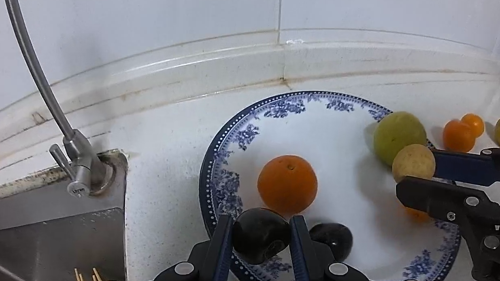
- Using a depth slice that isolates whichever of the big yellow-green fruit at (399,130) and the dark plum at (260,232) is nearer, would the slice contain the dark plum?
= yes
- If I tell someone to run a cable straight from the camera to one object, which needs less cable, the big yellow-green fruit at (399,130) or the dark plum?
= the dark plum
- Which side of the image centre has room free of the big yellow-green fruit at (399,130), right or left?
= left
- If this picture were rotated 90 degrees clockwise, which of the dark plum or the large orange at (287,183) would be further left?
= the dark plum
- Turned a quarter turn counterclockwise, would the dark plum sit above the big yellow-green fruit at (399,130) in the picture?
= no
